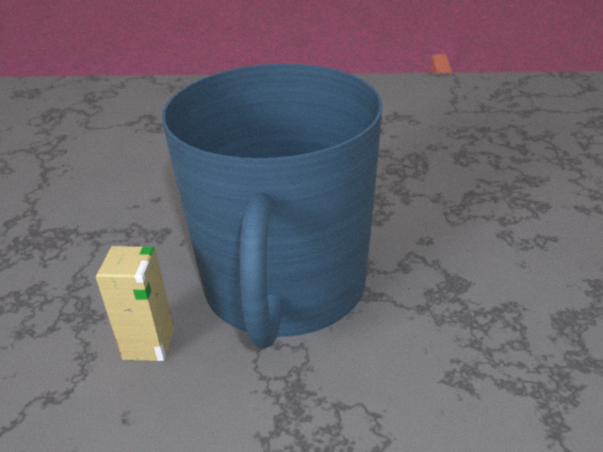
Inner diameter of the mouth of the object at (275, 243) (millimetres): 95
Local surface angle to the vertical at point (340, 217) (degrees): 2
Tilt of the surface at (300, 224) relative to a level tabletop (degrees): 88
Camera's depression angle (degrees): 36
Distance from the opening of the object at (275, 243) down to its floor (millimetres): 96
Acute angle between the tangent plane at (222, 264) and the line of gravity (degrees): 3
